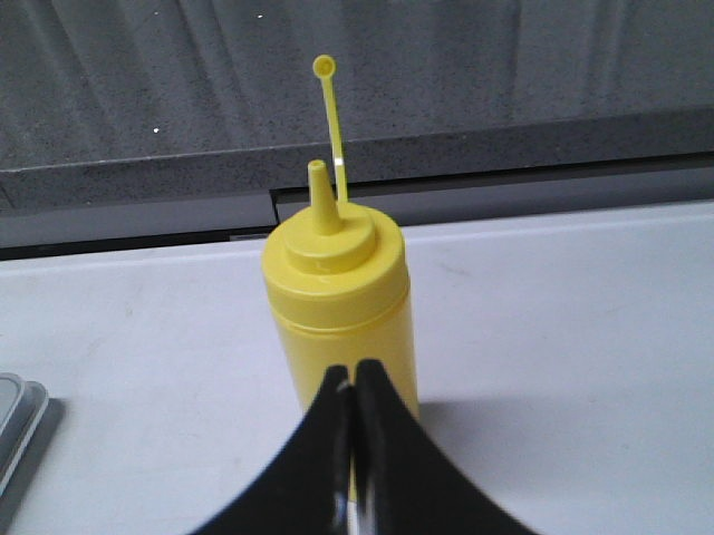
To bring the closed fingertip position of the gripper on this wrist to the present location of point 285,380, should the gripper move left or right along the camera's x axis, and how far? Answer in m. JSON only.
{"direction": "left", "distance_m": 0.052}

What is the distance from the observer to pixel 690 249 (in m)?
0.408

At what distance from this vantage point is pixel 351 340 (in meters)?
0.214

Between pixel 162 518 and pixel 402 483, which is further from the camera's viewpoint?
pixel 162 518

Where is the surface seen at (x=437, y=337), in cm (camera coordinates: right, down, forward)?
(5.3, 5.6, 37.7)

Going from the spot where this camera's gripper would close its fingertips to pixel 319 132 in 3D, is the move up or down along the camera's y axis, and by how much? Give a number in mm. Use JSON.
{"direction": "up", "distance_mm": 132}

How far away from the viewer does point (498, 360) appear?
1.165ft

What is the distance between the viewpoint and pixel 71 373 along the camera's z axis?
40.0cm

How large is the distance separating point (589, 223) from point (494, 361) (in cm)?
16.6

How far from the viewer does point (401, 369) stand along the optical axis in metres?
0.243

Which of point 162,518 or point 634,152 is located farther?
point 634,152

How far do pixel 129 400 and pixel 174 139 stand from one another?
0.215 meters

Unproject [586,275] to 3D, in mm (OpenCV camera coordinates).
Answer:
(165, 15, 402)

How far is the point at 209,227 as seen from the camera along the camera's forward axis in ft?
1.608

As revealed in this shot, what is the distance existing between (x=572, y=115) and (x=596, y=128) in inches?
0.77

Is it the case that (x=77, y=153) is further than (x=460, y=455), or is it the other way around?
(x=77, y=153)

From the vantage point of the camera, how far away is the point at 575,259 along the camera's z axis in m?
0.417

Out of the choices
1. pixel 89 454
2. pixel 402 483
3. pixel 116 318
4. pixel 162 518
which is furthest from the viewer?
pixel 116 318

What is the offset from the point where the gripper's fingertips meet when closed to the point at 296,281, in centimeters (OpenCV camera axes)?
(-2.5, -2.2, 8.9)

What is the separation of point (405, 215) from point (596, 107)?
6.61 inches

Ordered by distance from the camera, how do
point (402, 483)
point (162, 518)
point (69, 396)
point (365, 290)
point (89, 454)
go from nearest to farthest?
point (402, 483), point (365, 290), point (162, 518), point (89, 454), point (69, 396)

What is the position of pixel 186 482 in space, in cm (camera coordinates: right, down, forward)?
(-10.2, 13.2, 32.1)

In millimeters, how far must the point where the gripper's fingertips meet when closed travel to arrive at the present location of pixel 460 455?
215

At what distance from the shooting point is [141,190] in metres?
0.465

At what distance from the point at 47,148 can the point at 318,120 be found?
9.48 inches

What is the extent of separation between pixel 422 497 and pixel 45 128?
0.560 meters

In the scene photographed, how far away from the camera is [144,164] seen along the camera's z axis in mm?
448
